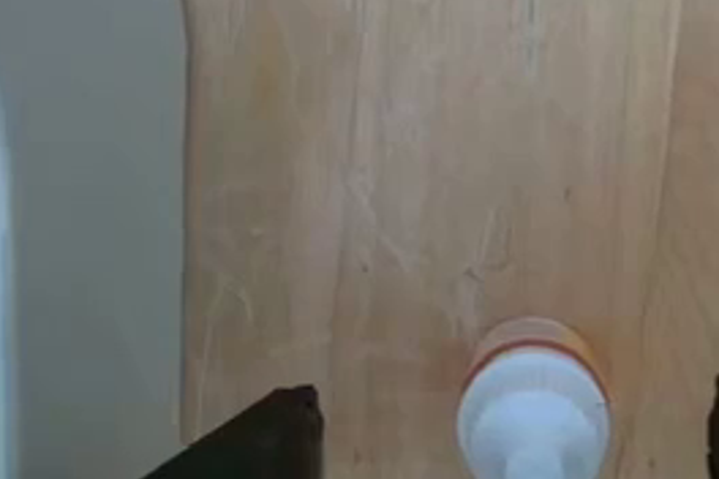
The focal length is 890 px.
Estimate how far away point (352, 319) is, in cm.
13.3
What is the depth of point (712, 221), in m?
0.13
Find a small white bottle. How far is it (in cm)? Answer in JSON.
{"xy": [532, 420], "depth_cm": 9.8}
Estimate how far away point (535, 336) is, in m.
0.12
